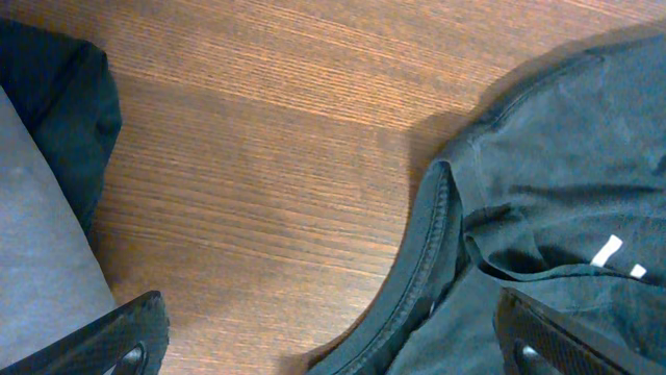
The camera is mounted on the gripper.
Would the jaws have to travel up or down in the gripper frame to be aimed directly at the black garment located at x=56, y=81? up
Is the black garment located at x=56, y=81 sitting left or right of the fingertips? left
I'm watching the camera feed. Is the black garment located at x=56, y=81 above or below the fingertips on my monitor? above
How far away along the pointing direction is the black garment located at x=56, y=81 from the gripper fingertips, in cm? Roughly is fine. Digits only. 10
